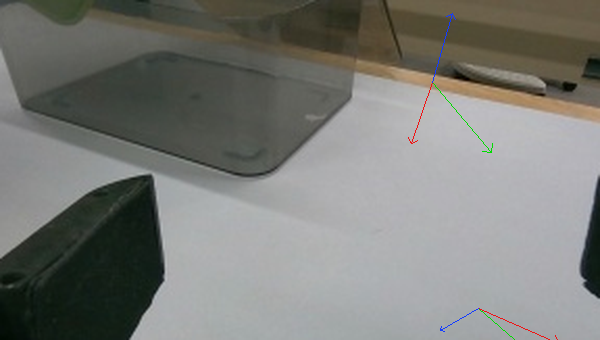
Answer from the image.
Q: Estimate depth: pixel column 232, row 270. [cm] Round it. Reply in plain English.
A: It's roughly 22 centimetres from the lens.
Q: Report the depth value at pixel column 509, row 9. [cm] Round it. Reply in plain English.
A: Close to 125 centimetres.
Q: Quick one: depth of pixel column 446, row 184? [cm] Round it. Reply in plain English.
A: The camera is 28 centimetres from pixel column 446, row 184.
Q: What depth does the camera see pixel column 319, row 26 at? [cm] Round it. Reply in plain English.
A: It's 29 centimetres away.
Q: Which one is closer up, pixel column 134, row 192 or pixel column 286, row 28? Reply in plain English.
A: The nearer one is pixel column 134, row 192.
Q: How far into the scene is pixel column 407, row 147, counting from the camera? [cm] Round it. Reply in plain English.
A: 32 centimetres or so.
